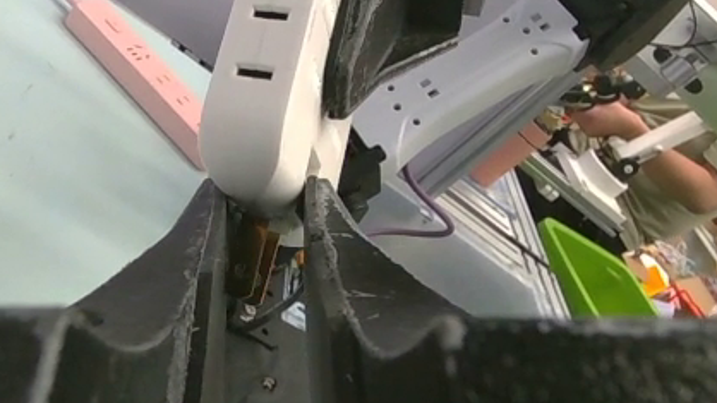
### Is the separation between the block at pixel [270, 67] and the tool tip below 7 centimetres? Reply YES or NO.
YES.

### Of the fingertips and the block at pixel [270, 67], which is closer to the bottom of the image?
The fingertips.

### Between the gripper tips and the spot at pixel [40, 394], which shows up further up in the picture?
The gripper tips.

